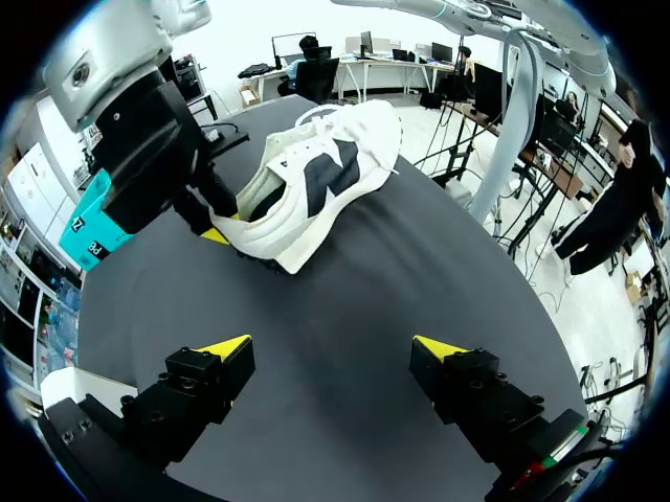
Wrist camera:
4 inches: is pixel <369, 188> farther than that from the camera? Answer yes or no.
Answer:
Yes
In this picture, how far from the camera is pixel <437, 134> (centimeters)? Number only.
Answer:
208.9
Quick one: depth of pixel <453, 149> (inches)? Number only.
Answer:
40.7
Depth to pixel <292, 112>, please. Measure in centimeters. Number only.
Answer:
70.7
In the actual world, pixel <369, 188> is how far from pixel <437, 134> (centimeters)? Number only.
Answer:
255.5
